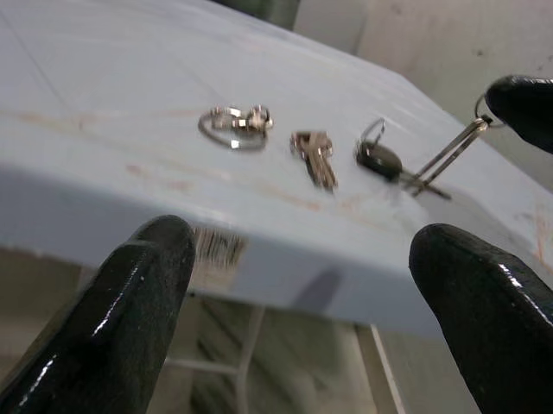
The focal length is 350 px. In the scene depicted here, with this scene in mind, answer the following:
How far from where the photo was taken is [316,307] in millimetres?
173

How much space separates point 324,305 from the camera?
0.569 feet

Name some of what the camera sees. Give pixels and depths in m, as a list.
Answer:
- black-headed key (381,159): 0.253 m

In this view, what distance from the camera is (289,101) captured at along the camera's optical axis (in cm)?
32.1

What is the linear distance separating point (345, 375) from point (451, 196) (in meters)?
0.84

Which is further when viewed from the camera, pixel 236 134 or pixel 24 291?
pixel 24 291

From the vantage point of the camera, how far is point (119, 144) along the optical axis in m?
0.16

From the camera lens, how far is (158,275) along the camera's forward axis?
73 mm

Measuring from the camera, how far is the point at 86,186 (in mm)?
136

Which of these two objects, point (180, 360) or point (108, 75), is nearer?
point (108, 75)

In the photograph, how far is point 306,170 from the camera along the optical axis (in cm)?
21.5

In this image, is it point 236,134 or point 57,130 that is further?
point 236,134

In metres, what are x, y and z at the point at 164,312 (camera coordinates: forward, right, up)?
(0.079, -0.026, -0.024)

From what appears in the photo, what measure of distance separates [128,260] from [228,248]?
0.280ft

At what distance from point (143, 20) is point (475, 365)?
17.01 inches

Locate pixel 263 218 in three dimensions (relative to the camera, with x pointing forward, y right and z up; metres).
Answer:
(0.160, -0.008, -0.005)

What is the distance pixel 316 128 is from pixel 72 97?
17.2 cm

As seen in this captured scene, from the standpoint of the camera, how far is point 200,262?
0.509 ft
